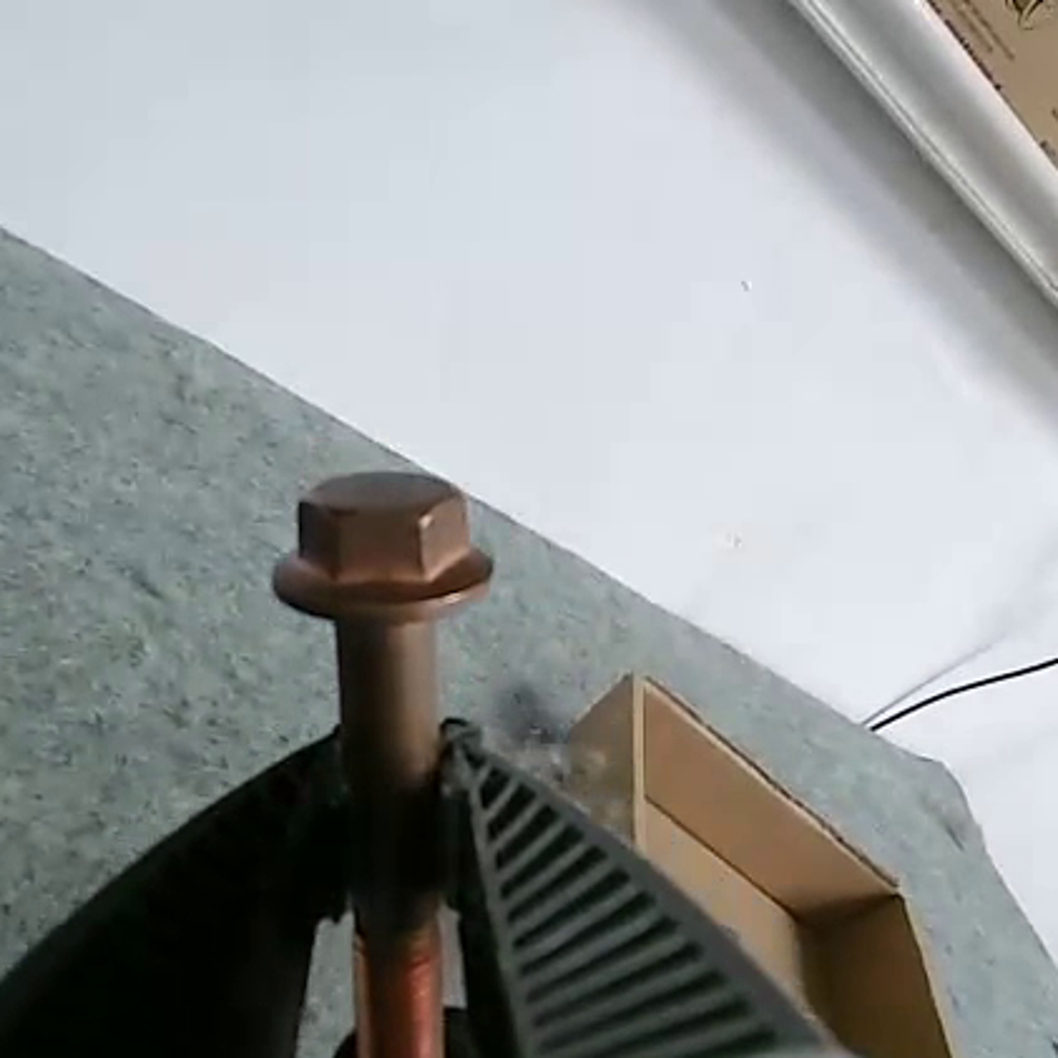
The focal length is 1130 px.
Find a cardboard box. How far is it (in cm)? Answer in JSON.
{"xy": [807, 905], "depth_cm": 45.5}
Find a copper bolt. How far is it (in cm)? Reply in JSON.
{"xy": [383, 564], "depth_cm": 9.6}
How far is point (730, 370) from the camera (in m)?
0.510
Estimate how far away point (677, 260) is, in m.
0.467
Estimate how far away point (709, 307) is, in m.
0.485
